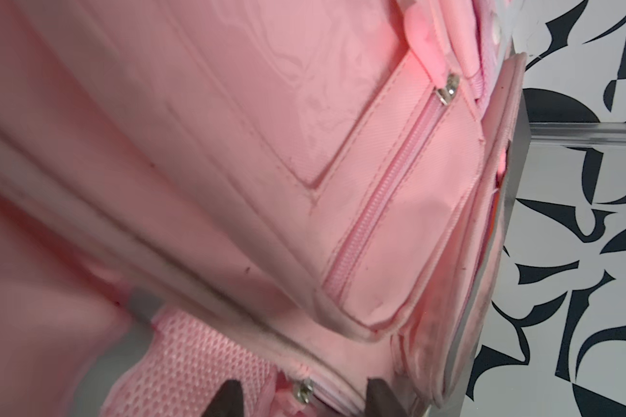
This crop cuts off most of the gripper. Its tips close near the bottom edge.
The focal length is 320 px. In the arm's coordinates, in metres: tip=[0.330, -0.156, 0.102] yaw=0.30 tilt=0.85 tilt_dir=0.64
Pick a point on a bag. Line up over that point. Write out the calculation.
Bag: pixel (304, 98)
Where the gripper would land: (226, 353)
Error right in the picture ≈ 0.010 m
Error up in the picture ≈ 0.081 m
Picture right, in the arm's axes = (cos(yaw), sin(yaw)) = (cos(0.30), sin(0.30)) = (0.955, 0.296)
Picture up, in the arm's axes = (-sin(yaw), cos(yaw)) = (-0.296, 0.955)
Move = error right * picture right + error up * picture up = 0.010 * (0.955, 0.296) + 0.081 * (-0.296, 0.955) = (-0.014, 0.080) m
New position = tip + move = (0.330, -0.156) + (-0.014, 0.080) = (0.316, -0.076) m
Length of the move = sqrt((-0.014)^2 + 0.080^2) = 0.081 m
Lined up before moving (within 0.02 m)? 0.081 >= 0.02, so no
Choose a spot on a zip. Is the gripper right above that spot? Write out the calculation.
Zip: pixel (439, 100)
Where the gripper would land: (226, 353)
Error right in the picture ≈ 0.081 m
Error up in the picture ≈ 0.086 m
Picture right, in the arm's axes = (cos(yaw), sin(yaw)) = (cos(0.30), sin(0.30)) = (0.955, 0.296)
Picture up, in the arm's axes = (-sin(yaw), cos(yaw)) = (-0.296, 0.955)
Move = error right * picture right + error up * picture up = 0.081 * (0.955, 0.296) + 0.086 * (-0.296, 0.955) = (0.052, 0.106) m
New position = tip + move = (0.330, -0.156) + (0.052, 0.106) = (0.382, -0.050) m
Length of the move = sqrt(0.052^2 + 0.106^2) = 0.118 m
Lined up (within 0.02 m)? 0.118 >= 0.02, so no
